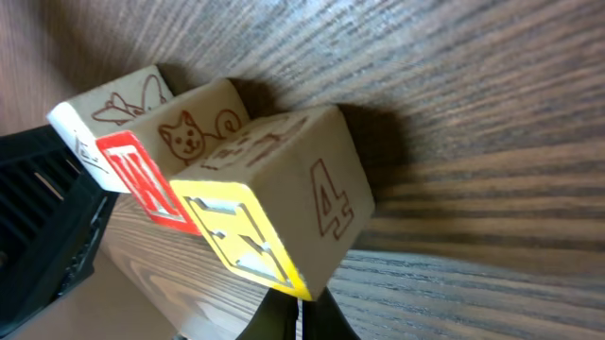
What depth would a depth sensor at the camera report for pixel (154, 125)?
~67 millimeters
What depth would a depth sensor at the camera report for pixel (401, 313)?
~100 millimeters
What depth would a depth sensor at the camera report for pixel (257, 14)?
~65 millimeters
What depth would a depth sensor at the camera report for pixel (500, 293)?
~71 millimeters
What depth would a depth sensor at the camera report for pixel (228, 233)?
~64 millimeters
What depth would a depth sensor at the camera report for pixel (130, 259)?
~380 millimeters
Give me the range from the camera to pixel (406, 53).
~52 millimeters
